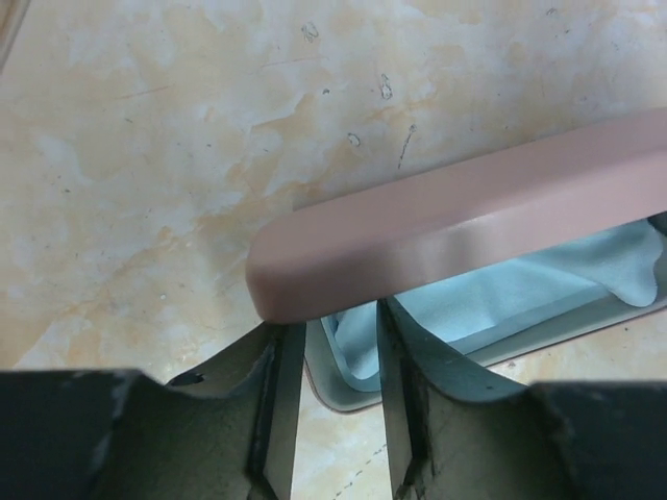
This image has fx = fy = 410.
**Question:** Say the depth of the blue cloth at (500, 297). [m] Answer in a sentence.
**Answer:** The estimated depth of the blue cloth at (500, 297) from the camera is 0.172 metres.

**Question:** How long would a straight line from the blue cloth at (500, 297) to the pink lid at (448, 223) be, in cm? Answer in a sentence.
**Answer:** As the crow flies, the blue cloth at (500, 297) to the pink lid at (448, 223) is 9.7 centimetres.

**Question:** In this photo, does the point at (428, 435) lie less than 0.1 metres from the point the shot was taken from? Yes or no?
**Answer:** Yes.

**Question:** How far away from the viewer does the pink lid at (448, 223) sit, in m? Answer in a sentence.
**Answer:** Along the camera's viewing axis, the pink lid at (448, 223) is 0.090 metres out.

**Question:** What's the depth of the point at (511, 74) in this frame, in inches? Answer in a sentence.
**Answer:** Seen from the camera, the point at (511, 74) lies at a depth of 6.8 inches.

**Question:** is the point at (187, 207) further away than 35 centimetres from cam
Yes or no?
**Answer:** No.

